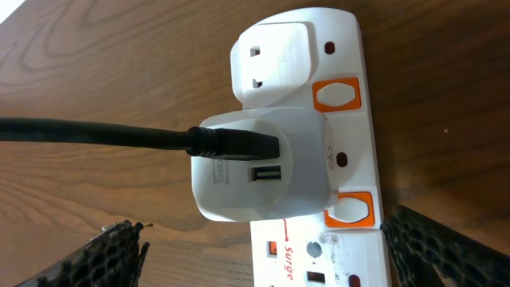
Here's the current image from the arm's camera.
Question: So if I just push forward from here, do I pass within 1.3in of the white adapter at x=275, y=188? Reply YES or NO.
Answer: YES

Question: What is the depth value of the white adapter at x=275, y=188? Round it.
Answer: 4in

